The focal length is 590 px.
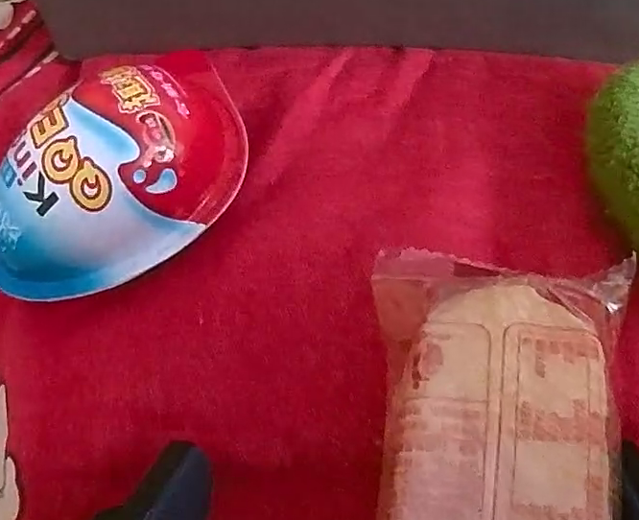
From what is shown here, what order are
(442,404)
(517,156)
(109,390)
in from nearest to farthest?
(442,404)
(109,390)
(517,156)

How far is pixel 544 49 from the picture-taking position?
163mm

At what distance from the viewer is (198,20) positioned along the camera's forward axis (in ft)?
0.543

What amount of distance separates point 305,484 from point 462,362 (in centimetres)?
4.0

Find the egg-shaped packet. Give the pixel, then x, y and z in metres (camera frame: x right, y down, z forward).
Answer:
(117,176), at (-0.042, -0.017, 0.117)

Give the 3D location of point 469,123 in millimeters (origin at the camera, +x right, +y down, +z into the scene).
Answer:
(39, -37, 152)

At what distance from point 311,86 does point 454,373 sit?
9.7 centimetres

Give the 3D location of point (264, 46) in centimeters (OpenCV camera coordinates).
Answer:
(-1.8, -6.5, 17.3)

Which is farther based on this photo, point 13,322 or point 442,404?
point 13,322

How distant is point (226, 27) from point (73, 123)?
0.069 metres

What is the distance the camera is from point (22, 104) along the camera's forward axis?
171 millimetres

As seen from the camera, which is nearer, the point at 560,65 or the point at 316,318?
the point at 316,318

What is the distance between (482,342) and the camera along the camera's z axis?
100 millimetres

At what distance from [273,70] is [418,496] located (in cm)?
12.5

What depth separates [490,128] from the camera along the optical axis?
0.494 feet

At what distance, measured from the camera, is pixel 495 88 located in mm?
158

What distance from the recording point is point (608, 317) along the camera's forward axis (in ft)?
0.338

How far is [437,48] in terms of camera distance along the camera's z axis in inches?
6.64
